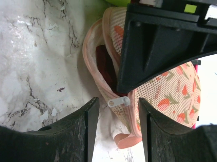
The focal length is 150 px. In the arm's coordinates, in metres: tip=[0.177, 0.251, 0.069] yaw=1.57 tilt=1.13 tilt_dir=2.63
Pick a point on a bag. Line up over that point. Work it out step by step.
Bag: at (169, 87)
Where the gripper would land: (113, 99)
Gap right in the picture ≈ 0.101 m
Gap up in the picture ≈ 0.011 m
Picture right, in the arm's axes = (cos(yaw), sin(yaw)) = (cos(1.57), sin(1.57)) = (0.001, 1.000)
Picture up, in the arm's axes = (-sin(yaw), cos(yaw)) = (-1.000, 0.001)
Move = gap right · picture right + gap up · picture up = 0.101 · (0.001, 1.000) + 0.011 · (-1.000, 0.001) = (-0.011, 0.101) m
Target = tip + move = (0.177, 0.251) + (-0.011, 0.101) = (0.166, 0.352) m
Length of the move = √((-0.011)² + 0.101²) = 0.102 m
Lined up before the move (within 0.02 m)? 0.102 ≥ 0.02, so no
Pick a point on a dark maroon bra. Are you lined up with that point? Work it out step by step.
Dark maroon bra: at (103, 64)
Where the gripper would land: (113, 99)
Gap right in the picture ≈ -0.006 m
Gap up in the picture ≈ 0.037 m
Picture right, in the arm's axes = (cos(yaw), sin(yaw)) = (cos(1.57), sin(1.57)) = (0.001, 1.000)
Picture up, in the arm's axes = (-sin(yaw), cos(yaw)) = (-1.000, 0.001)
Move = gap right · picture right + gap up · picture up = -0.006 · (0.001, 1.000) + 0.037 · (-1.000, 0.001) = (-0.037, -0.006) m
Target = tip + move = (0.177, 0.251) + (-0.037, -0.006) = (0.140, 0.245) m
Length of the move = √((-0.037)² + (-0.006)²) = 0.037 m
Lined up (within 0.02 m)? 0.037 ≥ 0.02, so no
